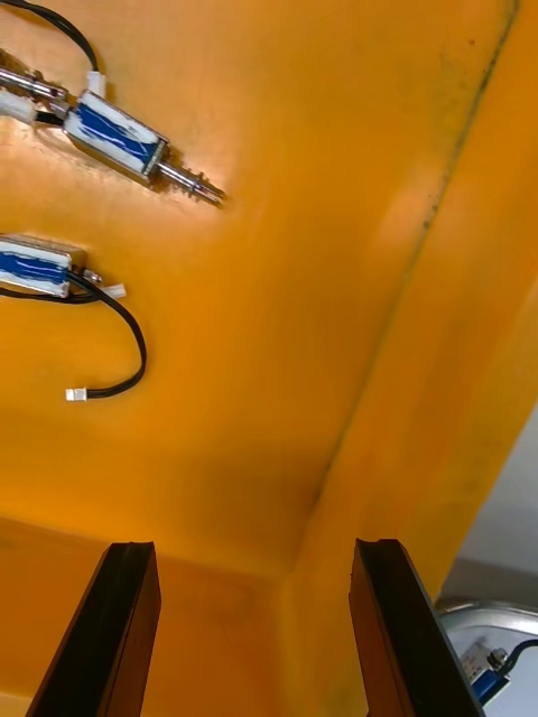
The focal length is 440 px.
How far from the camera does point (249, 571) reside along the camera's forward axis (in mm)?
205

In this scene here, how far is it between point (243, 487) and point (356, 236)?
0.376 feet

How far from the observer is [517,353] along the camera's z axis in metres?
0.11

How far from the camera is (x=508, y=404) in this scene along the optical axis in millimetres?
110

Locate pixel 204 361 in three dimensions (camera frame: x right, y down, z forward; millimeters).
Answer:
(-21, 5, 175)

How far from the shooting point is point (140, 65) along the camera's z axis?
0.479 ft

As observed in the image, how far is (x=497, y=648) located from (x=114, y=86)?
0.30 m

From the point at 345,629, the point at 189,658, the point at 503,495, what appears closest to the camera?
the point at 345,629

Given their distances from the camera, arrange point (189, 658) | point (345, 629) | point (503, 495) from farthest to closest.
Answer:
point (503, 495) > point (189, 658) > point (345, 629)

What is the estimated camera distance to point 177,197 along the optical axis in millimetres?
158

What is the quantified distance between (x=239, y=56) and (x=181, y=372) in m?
0.11

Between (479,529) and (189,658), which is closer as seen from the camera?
(189,658)

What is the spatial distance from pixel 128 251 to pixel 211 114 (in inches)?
2.21

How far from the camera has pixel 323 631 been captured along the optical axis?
155 millimetres

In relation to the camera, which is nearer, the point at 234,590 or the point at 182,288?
the point at 182,288

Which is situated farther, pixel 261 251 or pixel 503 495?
pixel 503 495

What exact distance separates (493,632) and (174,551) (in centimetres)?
16.2

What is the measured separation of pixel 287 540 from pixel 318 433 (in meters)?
0.06

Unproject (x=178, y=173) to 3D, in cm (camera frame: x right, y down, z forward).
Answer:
(-2.6, -5.8, 14.5)

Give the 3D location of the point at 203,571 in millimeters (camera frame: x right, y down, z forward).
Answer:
(-25, 104, 202)

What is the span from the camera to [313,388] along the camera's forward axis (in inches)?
7.04

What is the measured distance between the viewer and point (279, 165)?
0.509ft

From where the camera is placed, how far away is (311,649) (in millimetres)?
161
